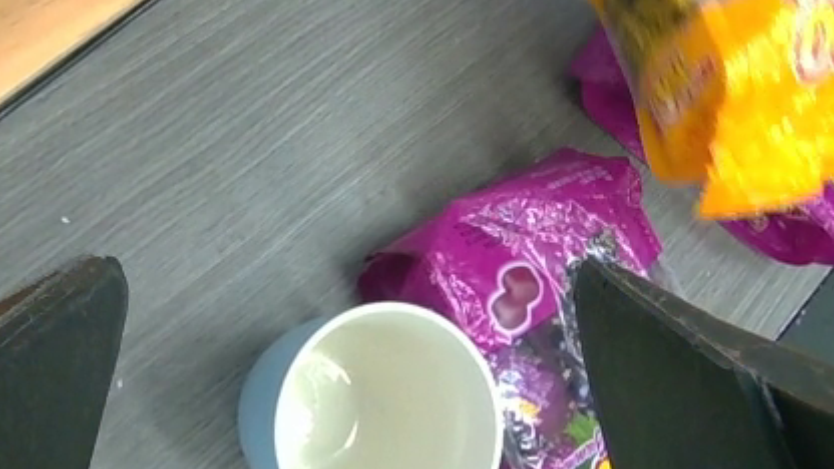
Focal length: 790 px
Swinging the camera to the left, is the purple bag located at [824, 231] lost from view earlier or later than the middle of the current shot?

earlier

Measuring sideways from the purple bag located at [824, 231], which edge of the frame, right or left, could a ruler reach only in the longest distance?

left

